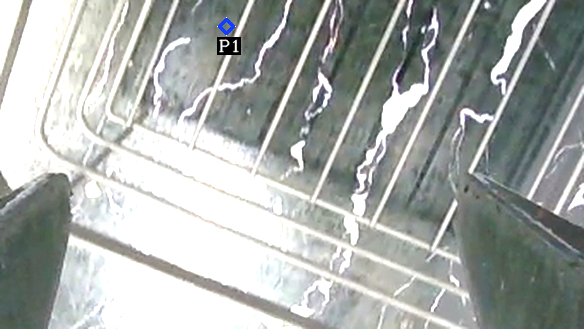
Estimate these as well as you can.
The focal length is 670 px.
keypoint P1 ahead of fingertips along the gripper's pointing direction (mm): 148
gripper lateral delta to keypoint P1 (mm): 17 left
